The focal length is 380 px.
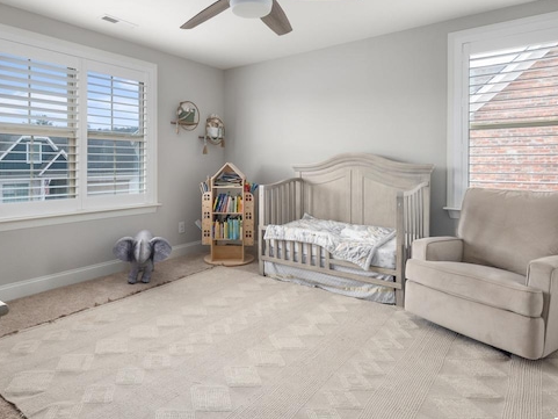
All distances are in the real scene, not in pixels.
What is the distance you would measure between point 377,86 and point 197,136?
2137 mm

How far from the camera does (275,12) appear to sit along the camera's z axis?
7.38 feet

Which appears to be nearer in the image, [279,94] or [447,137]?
[447,137]

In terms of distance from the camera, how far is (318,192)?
4.11m

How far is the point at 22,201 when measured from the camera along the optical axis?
2971 mm

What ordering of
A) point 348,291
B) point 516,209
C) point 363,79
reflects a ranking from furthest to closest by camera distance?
point 363,79 > point 348,291 > point 516,209

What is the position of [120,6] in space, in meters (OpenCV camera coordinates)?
(-1.26, -1.61, 2.87)

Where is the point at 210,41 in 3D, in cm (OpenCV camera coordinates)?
(-69, -170, 375)

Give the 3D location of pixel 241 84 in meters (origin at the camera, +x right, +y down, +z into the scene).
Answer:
(-0.48, -1.60, 4.77)

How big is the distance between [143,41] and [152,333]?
9.39ft

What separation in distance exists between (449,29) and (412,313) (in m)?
2.44

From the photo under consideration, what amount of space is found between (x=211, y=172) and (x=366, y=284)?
2.58 meters

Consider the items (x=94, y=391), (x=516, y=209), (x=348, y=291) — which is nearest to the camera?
(x=94, y=391)

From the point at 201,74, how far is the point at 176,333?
3.29 meters

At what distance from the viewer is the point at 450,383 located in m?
1.94

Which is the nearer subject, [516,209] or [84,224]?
[516,209]

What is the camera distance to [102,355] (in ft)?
6.82

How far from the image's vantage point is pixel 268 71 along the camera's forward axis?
178 inches

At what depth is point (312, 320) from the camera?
2649 millimetres

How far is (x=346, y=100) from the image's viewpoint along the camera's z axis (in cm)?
400

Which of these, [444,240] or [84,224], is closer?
[444,240]

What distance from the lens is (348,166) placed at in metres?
3.90

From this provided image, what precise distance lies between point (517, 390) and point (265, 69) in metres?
3.90
